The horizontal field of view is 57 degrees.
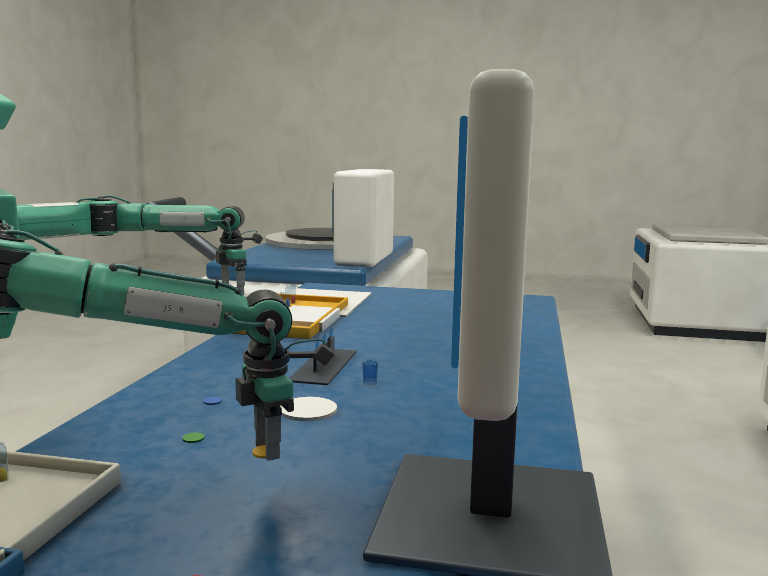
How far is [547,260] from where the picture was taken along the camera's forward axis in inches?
313.21

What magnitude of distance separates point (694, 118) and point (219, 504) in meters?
7.51

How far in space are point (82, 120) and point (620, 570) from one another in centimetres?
714.6

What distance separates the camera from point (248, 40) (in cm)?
817.6

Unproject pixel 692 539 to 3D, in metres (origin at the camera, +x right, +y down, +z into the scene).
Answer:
(1.140, 0.929, 2.598)

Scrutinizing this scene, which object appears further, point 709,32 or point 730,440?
point 709,32

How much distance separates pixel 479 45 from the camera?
7673 millimetres

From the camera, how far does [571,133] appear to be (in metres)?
7.65

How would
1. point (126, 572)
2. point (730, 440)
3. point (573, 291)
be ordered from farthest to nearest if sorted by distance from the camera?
point (573, 291)
point (730, 440)
point (126, 572)

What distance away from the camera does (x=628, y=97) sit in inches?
294.00

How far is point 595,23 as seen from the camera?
7.40m

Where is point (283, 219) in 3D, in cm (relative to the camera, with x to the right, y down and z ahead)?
(-121.4, -82.7, 849.7)

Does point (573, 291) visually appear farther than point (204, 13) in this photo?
No

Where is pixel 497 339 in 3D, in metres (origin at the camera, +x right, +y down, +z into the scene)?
(0.109, 0.049, 0.674)

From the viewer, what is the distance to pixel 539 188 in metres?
7.83

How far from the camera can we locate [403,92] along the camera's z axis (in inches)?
312.22

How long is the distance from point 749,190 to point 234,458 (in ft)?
24.69

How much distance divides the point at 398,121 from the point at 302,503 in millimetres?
7275

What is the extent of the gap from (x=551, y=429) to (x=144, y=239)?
830.2 cm

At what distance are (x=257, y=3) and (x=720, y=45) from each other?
5.04 meters

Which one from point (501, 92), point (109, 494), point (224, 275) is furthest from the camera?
point (224, 275)

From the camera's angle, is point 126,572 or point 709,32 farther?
point 709,32

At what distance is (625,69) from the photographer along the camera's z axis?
7.42m
